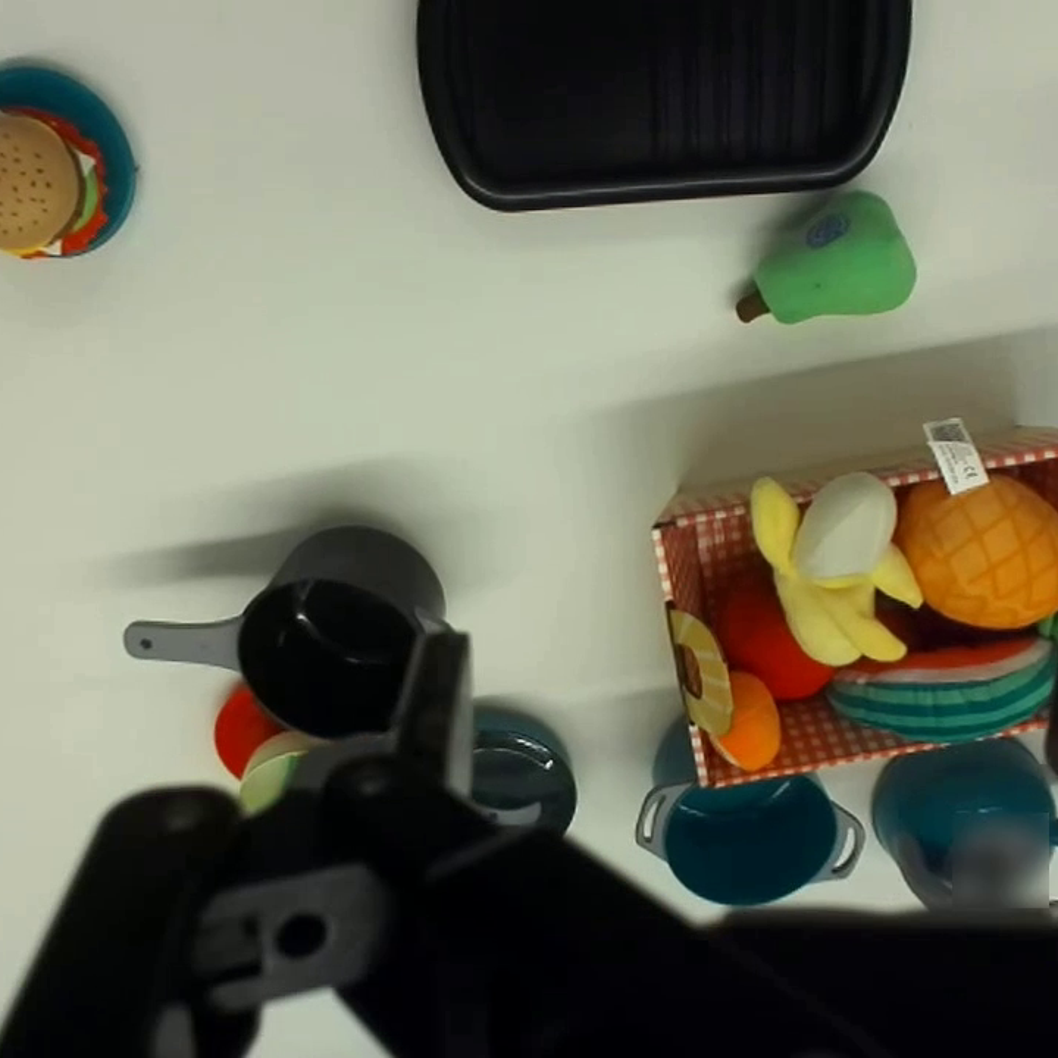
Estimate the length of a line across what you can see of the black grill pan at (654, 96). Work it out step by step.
Real size ≈ 25.4 cm
Edges: (425, 106), (897, 106)
Size in pixels = 897 - 425 = 472 px
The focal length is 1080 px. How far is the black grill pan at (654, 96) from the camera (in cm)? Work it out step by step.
Distance = focal length × real size / size in pixels = 1080 × 25.4 / 472 = 58.1 cm
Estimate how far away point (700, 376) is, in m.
0.663
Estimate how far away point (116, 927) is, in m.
0.093
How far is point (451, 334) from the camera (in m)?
0.644
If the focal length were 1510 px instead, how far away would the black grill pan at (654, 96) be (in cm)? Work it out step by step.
Distance = focal length × real size / size in pixels = 1510 × 25.4 / 472 = 81.3 cm
